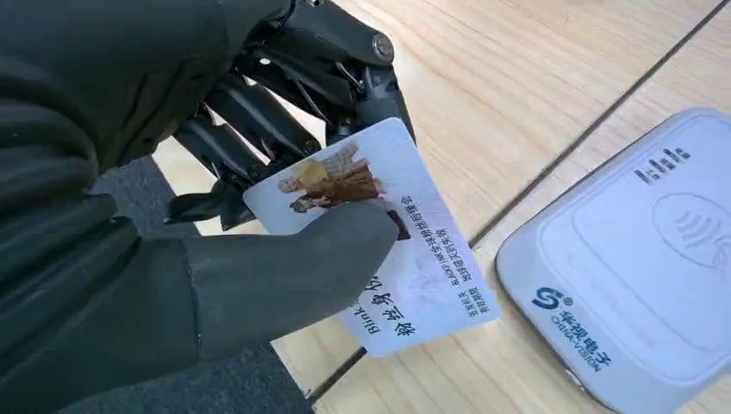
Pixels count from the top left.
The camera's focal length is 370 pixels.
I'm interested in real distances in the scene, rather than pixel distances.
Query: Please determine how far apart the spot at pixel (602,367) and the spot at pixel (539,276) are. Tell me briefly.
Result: 3.8 centimetres or so.
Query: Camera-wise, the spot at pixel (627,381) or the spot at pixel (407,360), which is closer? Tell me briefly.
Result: The spot at pixel (627,381), by the look of it.
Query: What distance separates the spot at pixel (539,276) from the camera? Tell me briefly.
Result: It's roughly 14.9 centimetres from the lens.
